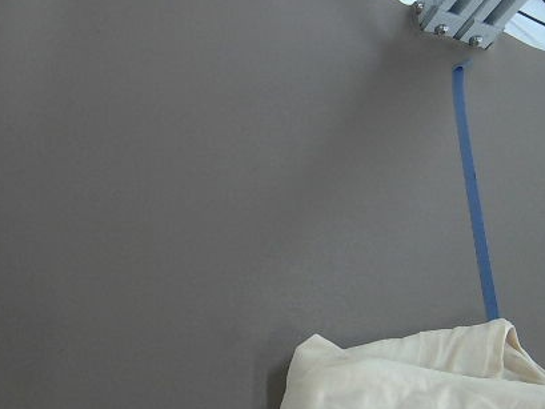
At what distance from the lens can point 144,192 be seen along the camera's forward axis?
0.361 m

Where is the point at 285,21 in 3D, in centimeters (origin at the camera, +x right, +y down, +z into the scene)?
(0.9, -13.7, 47.9)

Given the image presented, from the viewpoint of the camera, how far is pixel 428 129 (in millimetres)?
475

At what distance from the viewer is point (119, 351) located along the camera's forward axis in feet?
1.012

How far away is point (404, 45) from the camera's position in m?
0.514

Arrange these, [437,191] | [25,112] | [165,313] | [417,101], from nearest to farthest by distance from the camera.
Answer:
[165,313], [25,112], [437,191], [417,101]

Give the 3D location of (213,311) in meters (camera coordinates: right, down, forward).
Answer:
(-0.032, 0.059, 0.339)

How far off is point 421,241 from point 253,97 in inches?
5.83

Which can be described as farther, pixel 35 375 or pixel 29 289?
pixel 29 289

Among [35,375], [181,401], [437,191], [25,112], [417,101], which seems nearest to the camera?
[35,375]

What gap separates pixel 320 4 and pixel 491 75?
6.03 inches

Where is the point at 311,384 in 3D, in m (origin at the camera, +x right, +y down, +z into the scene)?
(0.021, 0.096, 0.327)

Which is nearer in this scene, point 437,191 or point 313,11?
point 437,191

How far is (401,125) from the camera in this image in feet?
1.532

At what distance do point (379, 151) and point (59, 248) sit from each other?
0.232m

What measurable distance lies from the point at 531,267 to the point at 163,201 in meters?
0.259

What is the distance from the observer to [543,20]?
79.0 cm

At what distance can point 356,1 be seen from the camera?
52.0 centimetres

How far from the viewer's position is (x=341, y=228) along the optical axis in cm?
40.0

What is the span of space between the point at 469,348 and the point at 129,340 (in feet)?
0.691

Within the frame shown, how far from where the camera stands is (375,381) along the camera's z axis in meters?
0.340

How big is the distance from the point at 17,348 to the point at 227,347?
10.8cm
